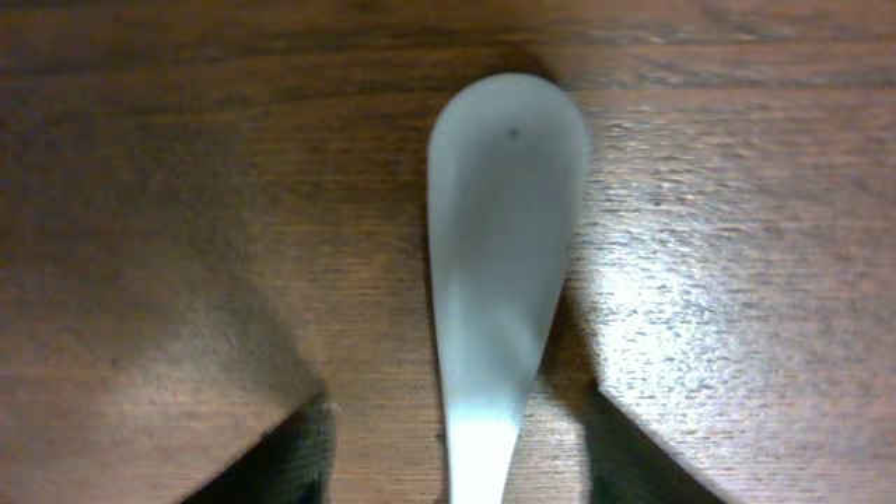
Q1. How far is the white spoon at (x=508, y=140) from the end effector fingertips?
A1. 0.061 metres

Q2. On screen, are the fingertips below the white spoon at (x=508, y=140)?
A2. yes

